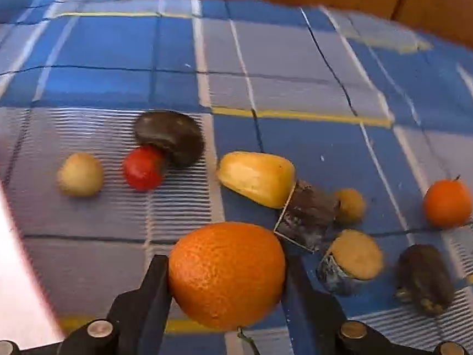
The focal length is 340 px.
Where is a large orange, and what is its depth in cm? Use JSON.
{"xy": [226, 267], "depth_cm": 9.9}
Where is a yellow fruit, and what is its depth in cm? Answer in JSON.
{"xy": [262, 177], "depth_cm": 19.2}
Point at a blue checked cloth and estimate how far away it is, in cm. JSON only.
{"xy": [381, 108], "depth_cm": 29.8}
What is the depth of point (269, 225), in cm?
20.1
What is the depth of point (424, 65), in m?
0.372
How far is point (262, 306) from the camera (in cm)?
10.1
